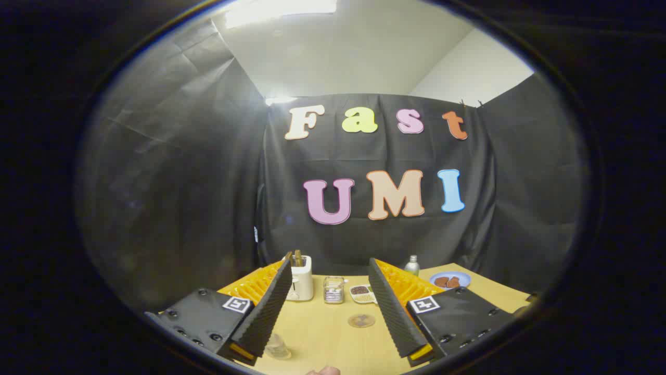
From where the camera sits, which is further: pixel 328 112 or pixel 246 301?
pixel 328 112

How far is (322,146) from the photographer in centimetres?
106.3

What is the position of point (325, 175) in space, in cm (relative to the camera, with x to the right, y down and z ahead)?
(-7.1, -13.3, 102.7)

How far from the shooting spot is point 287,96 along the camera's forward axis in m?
1.563

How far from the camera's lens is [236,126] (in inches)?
28.63

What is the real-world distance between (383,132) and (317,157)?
1.599 feet

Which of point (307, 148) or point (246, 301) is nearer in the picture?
point (246, 301)

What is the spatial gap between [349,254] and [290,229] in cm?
39.3

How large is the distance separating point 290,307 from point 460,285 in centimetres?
70.9

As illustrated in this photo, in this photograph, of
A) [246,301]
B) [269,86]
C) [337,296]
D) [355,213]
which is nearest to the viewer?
[246,301]

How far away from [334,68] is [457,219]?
6.600 feet

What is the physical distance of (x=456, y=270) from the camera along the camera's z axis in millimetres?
675

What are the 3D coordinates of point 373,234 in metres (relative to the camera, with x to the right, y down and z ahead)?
(0.209, 0.262, 0.944)

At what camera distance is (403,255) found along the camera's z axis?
0.908 metres

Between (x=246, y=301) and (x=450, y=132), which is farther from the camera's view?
(x=450, y=132)

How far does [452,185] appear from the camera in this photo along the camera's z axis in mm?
950

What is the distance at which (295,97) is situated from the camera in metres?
1.200

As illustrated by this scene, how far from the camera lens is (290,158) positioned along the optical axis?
1.060 m

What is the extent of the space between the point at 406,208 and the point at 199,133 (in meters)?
1.139

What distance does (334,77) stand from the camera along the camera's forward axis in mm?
1501

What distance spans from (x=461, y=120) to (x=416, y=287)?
1.615 m

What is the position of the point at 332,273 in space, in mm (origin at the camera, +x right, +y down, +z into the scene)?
(-32, 543, 927)

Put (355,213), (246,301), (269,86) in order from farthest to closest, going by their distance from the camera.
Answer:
(269,86) → (355,213) → (246,301)
